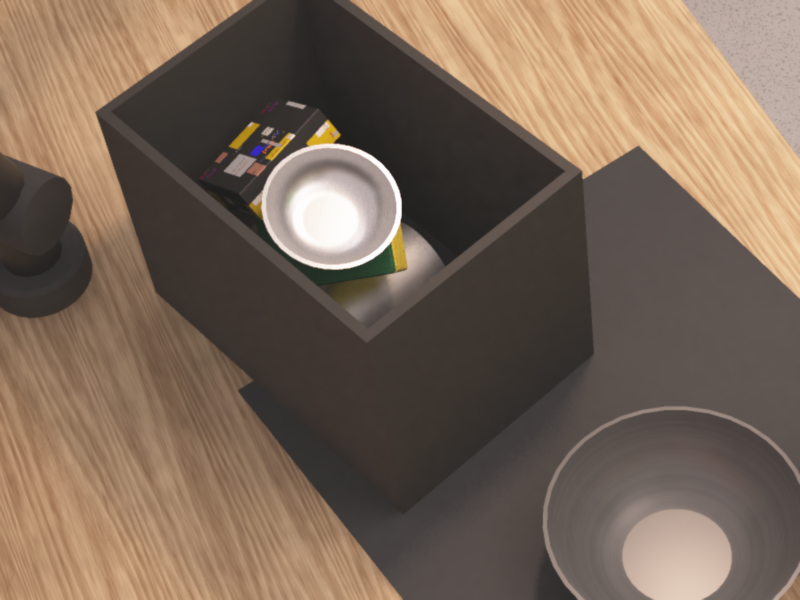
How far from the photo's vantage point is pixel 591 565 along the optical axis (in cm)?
152.1

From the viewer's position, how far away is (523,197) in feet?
5.090

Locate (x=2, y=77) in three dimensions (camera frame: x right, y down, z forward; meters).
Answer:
(-0.353, -0.198, 1.897)

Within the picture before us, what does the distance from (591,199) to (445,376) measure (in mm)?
297

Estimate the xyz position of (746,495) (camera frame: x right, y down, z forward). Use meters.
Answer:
(0.249, 0.141, 1.537)

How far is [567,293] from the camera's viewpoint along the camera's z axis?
5.117 feet

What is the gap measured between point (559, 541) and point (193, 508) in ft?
0.938

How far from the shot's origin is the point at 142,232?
1.653 m

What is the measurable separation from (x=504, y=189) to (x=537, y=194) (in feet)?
0.350

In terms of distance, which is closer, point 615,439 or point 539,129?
point 615,439

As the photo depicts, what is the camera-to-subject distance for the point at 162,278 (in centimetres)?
169.0

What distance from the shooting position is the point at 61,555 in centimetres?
159.4

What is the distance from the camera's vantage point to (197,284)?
5.329 ft

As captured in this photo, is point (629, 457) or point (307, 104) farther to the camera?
point (307, 104)

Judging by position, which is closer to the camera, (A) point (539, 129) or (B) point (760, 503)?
(B) point (760, 503)

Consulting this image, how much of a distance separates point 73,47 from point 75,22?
0.102 ft

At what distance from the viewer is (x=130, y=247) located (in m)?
1.764
